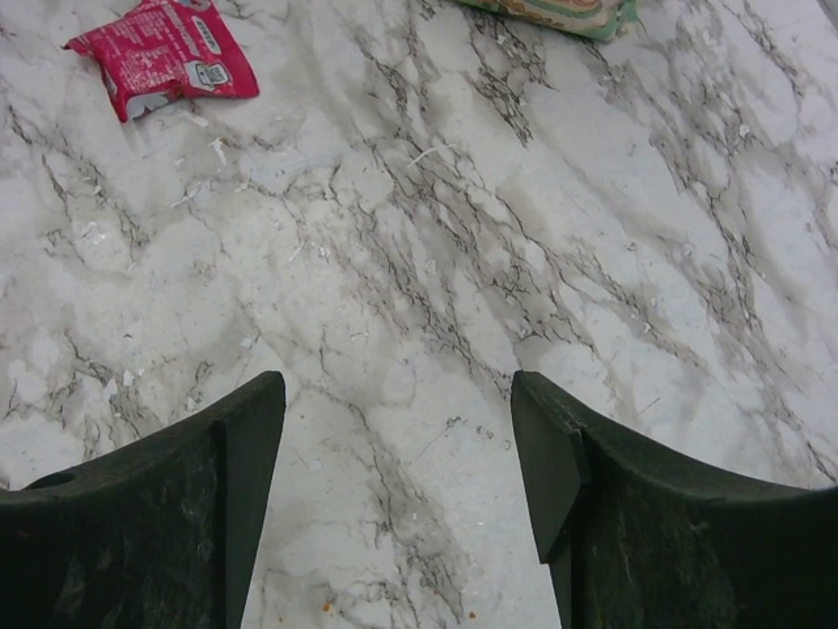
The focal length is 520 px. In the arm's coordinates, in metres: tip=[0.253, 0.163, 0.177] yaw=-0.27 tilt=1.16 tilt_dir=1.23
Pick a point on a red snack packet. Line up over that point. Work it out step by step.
Red snack packet: at (170, 51)
Going straight down, the gripper lands at: (362, 422)
Gap right in the picture ≈ -0.127 m
Gap up in the picture ≈ 0.227 m
Picture right, in the arm's axes = (cos(yaw), sin(yaw)) = (cos(-0.27), sin(-0.27)) = (0.964, -0.267)
Picture up, in the arm's axes = (-sin(yaw), cos(yaw)) = (0.267, 0.964)
Move = gap right · picture right + gap up · picture up = -0.127 · (0.964, -0.267) + 0.227 · (0.267, 0.964) = (-0.062, 0.253) m
Target = tip + move = (0.253, 0.163) + (-0.062, 0.253) = (0.191, 0.416) m
Distance to move = √((-0.062)² + 0.253²) = 0.260 m
Lined up already (within 0.02 m)? 0.260 ≥ 0.02, so no
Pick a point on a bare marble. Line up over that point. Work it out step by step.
Bare marble: at (458, 197)
Going straight down, the gripper lands at: (362, 422)
Gap right in the picture ≈ 0.061 m
Gap up in the picture ≈ 0.150 m
Picture right, in the arm's axes = (cos(yaw), sin(yaw)) = (cos(-0.27), sin(-0.27)) = (0.964, -0.267)
Picture up, in the arm's axes = (-sin(yaw), cos(yaw)) = (0.267, 0.964)
Move = gap right · picture right + gap up · picture up = 0.061 · (0.964, -0.267) + 0.150 · (0.267, 0.964) = (0.099, 0.128) m
Target = tip + move = (0.253, 0.163) + (0.099, 0.128) = (0.352, 0.291) m
Distance to move = √(0.099² + 0.128²) = 0.162 m
Lined up already (within 0.02 m)? 0.162 ≥ 0.02, so no
